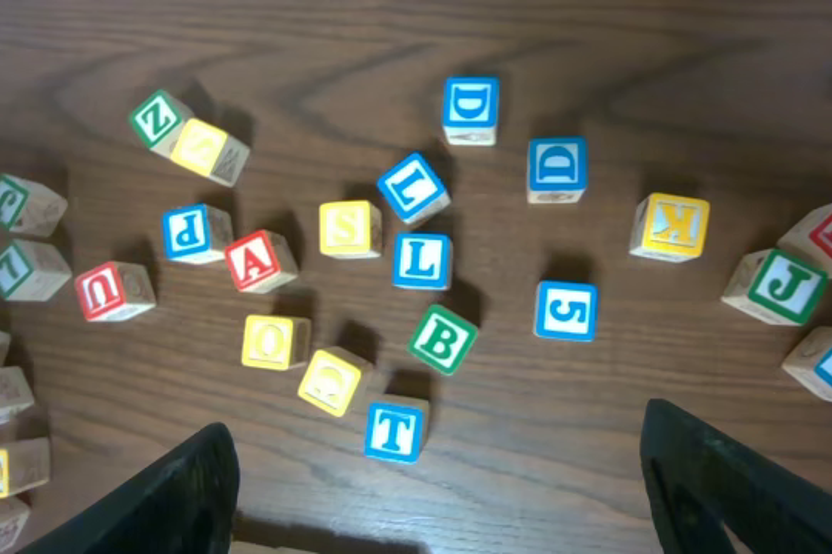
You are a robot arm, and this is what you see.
**Question:** Is the blue-bordered cube at <567, 302> small enough across to fit a 6 centimetres opening? (yes/no)
**Answer:** yes

**Question:** The blue-rimmed cube at <470, 100>: how wide? Answer in centimeters. Tell me briefly.
**Answer:** My estimate is 3.2 centimetres.

